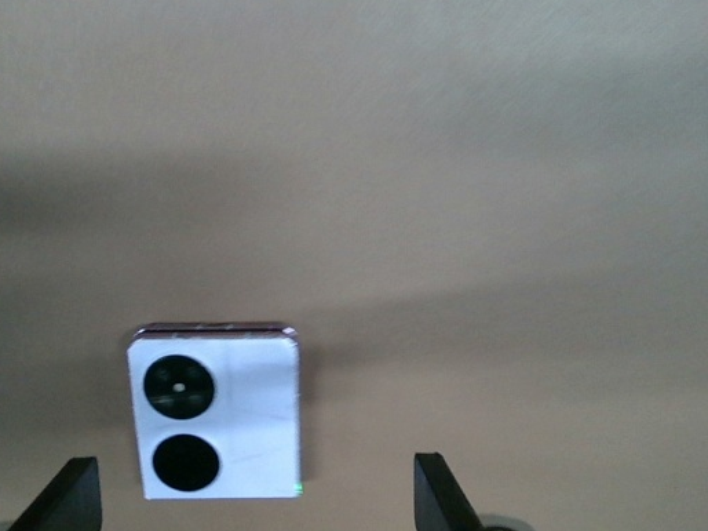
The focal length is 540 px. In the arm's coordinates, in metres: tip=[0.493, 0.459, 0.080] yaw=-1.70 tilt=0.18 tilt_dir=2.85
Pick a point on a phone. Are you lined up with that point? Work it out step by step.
Phone: pixel (214, 385)
Spot straight below the gripper: (269, 367)
Gap right in the picture ≈ -0.024 m
Gap up in the picture ≈ -0.008 m
Picture right, in the arm's axes = (cos(yaw), sin(yaw)) = (cos(-1.70), sin(-1.70)) = (-0.129, -0.992)
Picture up, in the arm's axes = (-sin(yaw), cos(yaw)) = (0.992, -0.129)
Move = gap right × picture right + gap up × picture up = -0.024 × (-0.129, -0.992) + (-0.008) × (0.992, -0.129) = (-0.005, 0.025) m
Target = tip + move = (0.493, 0.459) + (-0.005, 0.025) = (0.488, 0.484) m
Distance to move = √((-0.005)² + 0.025²) = 0.025 m
Lined up (within 0.02 m)? 0.025 ≥ 0.02, so no
